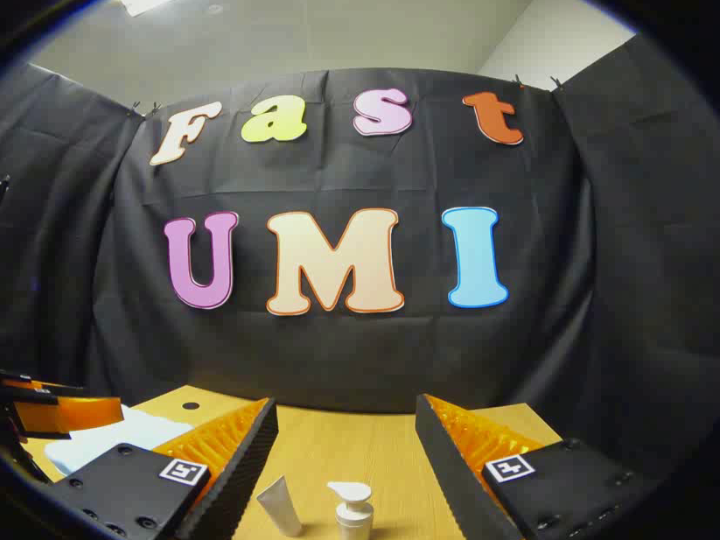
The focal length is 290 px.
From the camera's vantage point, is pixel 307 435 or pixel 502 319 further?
pixel 502 319

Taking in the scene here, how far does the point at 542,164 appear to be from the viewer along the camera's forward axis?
0.80 metres

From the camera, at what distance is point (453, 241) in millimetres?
743

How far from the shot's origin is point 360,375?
703 millimetres

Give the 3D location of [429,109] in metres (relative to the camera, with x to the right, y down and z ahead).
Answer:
(0.263, -0.678, 0.873)

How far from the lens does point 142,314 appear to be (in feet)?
2.44

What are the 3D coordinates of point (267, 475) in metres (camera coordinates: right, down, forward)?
(-0.181, 0.466, 0.396)

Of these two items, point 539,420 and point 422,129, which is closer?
point 539,420

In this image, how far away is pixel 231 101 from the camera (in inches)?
34.47

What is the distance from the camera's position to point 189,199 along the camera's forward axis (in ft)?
2.53

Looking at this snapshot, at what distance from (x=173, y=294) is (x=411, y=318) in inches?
28.24

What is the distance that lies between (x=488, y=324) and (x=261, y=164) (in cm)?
86.3

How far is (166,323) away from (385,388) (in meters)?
0.71

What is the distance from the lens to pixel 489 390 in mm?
681

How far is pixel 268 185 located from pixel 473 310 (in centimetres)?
71.2

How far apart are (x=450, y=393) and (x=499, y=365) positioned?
163 millimetres

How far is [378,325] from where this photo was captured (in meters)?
0.70

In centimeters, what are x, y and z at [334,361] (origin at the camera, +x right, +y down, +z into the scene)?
(-6.6, 27.6, 70.8)

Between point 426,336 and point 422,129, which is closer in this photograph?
point 426,336

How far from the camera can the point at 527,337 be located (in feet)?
2.28

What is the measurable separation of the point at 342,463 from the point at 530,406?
0.61 meters
